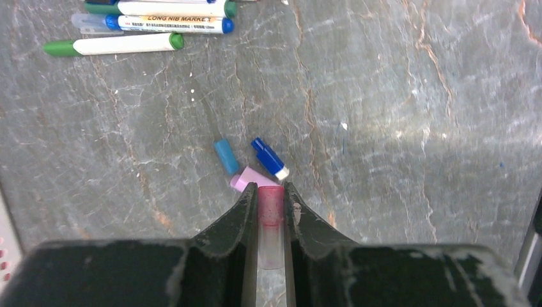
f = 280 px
(1) Check whether the distance from the camera to pixel column 112, row 120 exceeds 50 centimetres. Yes or no?
Solution: No.
(2) Between pixel column 9, row 155 and pixel column 381, row 119, which is nearer the lens? Answer in a sentence.
Solution: Depth-wise, of pixel column 381, row 119 and pixel column 9, row 155, the nearer is pixel column 381, row 119.
(3) Checking: how far is pixel column 399, row 12 from my camera right now? Answer in a sentence.
Solution: The range from the camera to pixel column 399, row 12 is 19.9 centimetres.
(4) Give the depth of pixel column 239, row 194 relative to the camera. Answer in a sentence.
Solution: Along the camera's viewing axis, pixel column 239, row 194 is 25.9 centimetres out.
(5) What's the distance to pixel column 209, row 29 from the camera position? Answer in a sentence.
Solution: The camera's distance to pixel column 209, row 29 comes out to 21.0 centimetres.
(6) Could you tell me how far apart pixel column 351, row 224 and pixel column 209, row 29 really are? Answer in a sentence.
Solution: The real-world distance between pixel column 351, row 224 and pixel column 209, row 29 is approximately 20.4 centimetres.
(7) Between pixel column 112, row 120 and pixel column 399, row 12, how far is it? Answer in a sentence.
Solution: The distance separating pixel column 399, row 12 and pixel column 112, row 120 is roughly 25.8 centimetres.
